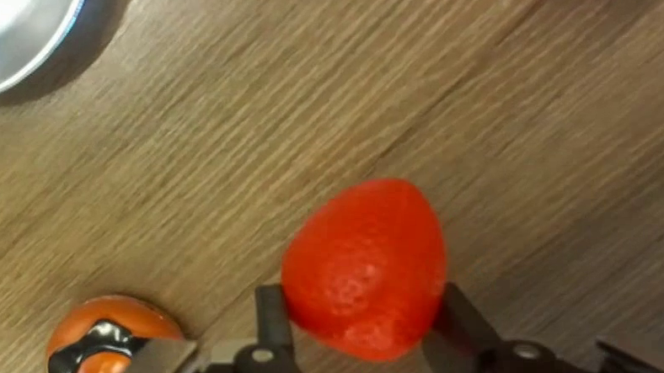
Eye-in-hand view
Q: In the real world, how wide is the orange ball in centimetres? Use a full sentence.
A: A grasp on the orange ball requires a jaw opening of about 4 centimeters.
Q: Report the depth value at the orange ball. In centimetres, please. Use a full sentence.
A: The distance from the camera to the orange ball comes out to 15 centimeters.
